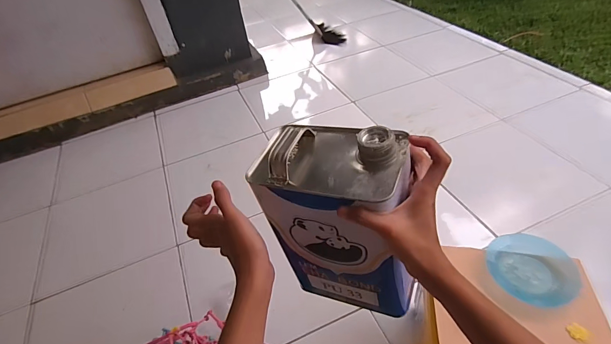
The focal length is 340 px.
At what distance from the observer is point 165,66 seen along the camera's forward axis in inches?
59.35

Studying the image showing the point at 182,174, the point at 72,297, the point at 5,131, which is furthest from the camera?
the point at 5,131

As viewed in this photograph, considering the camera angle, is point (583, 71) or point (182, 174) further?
point (583, 71)

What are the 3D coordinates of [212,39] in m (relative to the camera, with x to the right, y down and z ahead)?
(-0.404, -0.576, 1.502)

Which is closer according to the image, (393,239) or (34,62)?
(393,239)

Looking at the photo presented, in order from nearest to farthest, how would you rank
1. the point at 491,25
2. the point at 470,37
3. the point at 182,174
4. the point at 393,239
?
the point at 393,239 → the point at 182,174 → the point at 470,37 → the point at 491,25

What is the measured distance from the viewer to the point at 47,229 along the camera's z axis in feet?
3.52

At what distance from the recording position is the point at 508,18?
2201 mm

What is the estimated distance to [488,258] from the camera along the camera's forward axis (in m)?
0.57

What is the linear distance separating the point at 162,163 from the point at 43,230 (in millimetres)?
404

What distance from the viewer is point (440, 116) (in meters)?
1.35

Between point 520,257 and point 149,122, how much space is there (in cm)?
136.6

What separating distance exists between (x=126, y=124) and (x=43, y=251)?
60.6 cm

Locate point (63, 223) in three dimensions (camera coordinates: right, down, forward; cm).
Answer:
(-76.6, 16.4, 108.6)

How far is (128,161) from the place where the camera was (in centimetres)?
126.8

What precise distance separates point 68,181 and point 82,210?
0.19 metres

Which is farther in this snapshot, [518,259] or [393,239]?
[518,259]

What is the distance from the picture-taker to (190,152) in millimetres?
1318

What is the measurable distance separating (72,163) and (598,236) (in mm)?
2465

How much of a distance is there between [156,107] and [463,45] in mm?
1481

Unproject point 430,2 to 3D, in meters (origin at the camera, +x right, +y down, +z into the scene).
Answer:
(0.923, -1.252, 2.557)

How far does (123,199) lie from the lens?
1.14 meters

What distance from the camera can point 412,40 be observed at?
1.86 m
